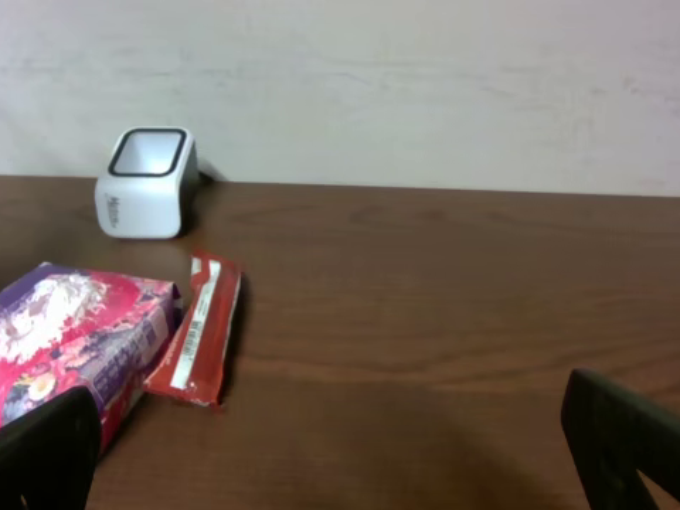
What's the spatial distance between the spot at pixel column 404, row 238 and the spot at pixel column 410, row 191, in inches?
5.0 inches
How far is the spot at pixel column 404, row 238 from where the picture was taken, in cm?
49.8 centimeters
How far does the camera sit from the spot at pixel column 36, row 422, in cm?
7.6 centimeters
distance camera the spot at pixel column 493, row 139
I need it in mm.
577 millimeters
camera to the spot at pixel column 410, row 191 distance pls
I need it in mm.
606 millimeters
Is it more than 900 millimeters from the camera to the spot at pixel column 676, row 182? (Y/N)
N
